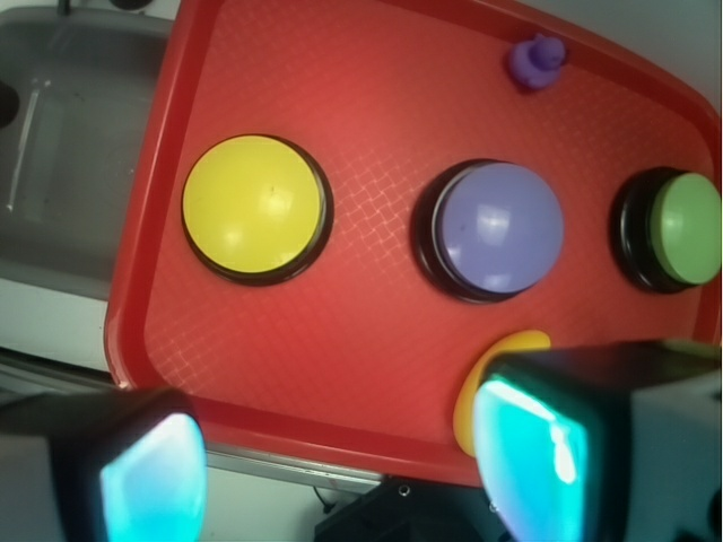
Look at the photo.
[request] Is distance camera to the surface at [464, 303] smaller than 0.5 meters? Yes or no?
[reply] yes
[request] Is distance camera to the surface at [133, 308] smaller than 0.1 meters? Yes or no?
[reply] no
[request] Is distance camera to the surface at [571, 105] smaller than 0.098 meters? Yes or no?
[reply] no
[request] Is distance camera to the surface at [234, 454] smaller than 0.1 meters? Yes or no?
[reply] no
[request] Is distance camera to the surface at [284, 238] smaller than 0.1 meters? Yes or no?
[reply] no
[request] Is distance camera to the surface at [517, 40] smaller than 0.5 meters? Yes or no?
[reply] yes
